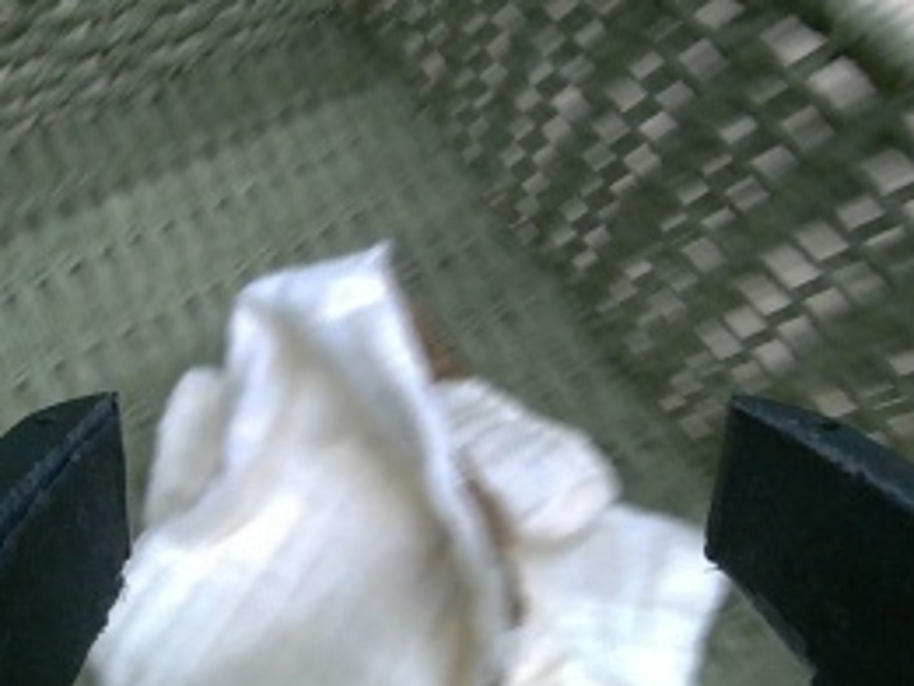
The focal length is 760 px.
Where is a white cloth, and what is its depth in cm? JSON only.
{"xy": [355, 642], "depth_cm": 15.8}
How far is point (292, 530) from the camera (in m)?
0.169
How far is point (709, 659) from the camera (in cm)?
18.9
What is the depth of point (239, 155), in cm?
25.4
